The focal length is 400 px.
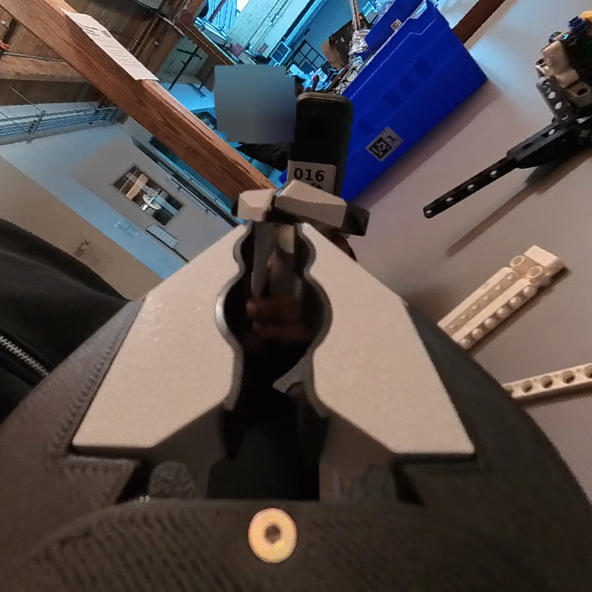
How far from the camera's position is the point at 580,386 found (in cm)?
16.0

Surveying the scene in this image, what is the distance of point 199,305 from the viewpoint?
0.09 metres

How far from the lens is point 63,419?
0.07 metres

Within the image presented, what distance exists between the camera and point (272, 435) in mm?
282

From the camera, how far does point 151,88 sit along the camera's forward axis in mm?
1741

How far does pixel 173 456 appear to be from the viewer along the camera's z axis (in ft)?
0.22

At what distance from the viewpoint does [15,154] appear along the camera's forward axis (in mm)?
3643

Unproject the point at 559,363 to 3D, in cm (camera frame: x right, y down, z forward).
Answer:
(10.8, 2.6, 17.4)

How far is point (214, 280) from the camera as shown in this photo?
10.0 cm

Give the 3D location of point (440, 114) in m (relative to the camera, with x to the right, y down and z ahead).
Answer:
(0.176, -0.228, 0.484)

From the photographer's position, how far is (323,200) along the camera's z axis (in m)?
0.19

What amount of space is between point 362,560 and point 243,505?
0.02 metres

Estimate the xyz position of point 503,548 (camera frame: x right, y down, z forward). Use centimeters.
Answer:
(2.7, 3.3, 5.7)
